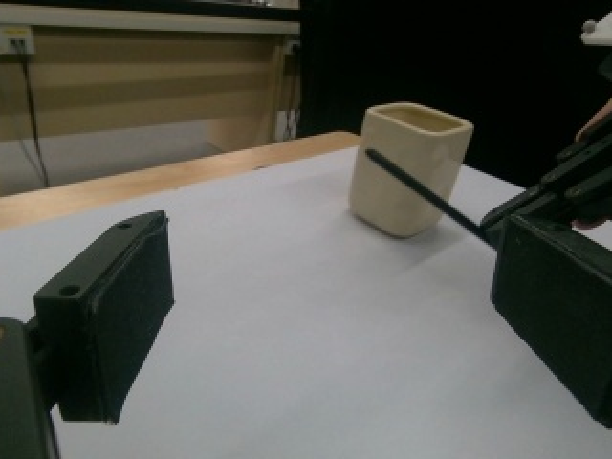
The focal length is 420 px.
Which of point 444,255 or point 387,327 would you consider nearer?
point 387,327

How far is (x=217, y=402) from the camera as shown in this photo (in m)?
0.226

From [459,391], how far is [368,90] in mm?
1199

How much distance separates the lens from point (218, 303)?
29.3cm

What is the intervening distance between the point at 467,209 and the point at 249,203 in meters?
0.250

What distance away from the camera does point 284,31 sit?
165.9 centimetres

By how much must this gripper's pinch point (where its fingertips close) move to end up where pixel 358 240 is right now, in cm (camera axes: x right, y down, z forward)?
(4.3, 0.8, 27.9)

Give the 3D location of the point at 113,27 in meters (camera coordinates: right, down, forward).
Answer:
(-0.628, -0.659, 1.324)

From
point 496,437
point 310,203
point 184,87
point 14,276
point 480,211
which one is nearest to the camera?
point 496,437

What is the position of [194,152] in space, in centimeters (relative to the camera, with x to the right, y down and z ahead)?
(-61.9, -42.8, 226.8)

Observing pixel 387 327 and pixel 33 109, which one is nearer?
pixel 387 327

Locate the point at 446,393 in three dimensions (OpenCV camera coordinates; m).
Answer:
(0.085, 0.100, 0.255)

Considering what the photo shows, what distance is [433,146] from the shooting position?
0.350 metres

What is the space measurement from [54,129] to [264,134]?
876 mm

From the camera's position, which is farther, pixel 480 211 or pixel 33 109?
pixel 33 109

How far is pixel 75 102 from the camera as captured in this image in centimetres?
137.1

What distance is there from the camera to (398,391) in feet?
0.821

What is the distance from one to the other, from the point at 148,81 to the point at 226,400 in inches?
59.43

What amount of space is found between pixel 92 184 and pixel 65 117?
3.729 ft

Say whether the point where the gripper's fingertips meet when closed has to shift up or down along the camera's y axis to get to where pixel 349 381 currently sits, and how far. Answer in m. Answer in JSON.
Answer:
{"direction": "down", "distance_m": 0.090}

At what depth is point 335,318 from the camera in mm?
297

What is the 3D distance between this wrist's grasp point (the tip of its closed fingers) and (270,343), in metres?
0.174

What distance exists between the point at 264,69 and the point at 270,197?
1496 millimetres

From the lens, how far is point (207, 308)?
0.287 metres

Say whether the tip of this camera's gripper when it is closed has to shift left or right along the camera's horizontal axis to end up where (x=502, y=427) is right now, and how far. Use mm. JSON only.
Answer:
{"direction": "right", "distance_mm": 106}

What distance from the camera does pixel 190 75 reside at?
1.578m

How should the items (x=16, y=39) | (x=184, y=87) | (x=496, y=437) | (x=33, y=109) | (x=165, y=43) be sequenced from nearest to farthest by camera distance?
(x=496, y=437)
(x=16, y=39)
(x=33, y=109)
(x=165, y=43)
(x=184, y=87)
